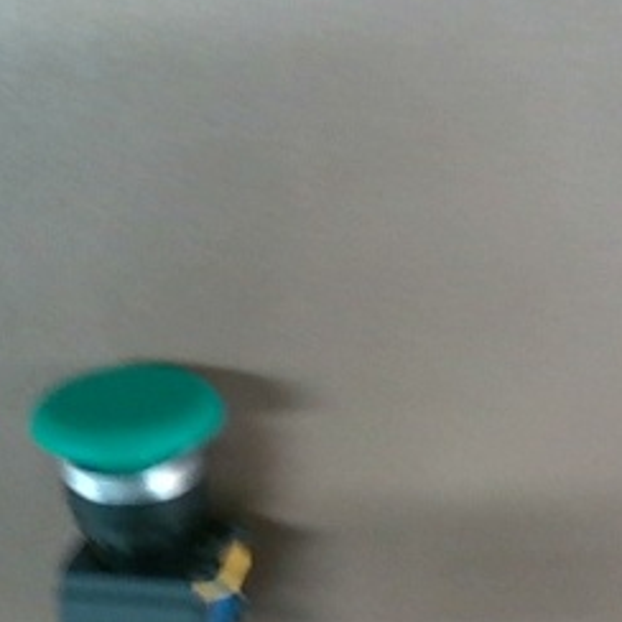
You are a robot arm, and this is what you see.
From the viewpoint of this photo, the green-capped button located at 133,416 is 21 centimeters away.
From the image, the width of the green-capped button located at 133,416 is estimated at 4 centimeters.
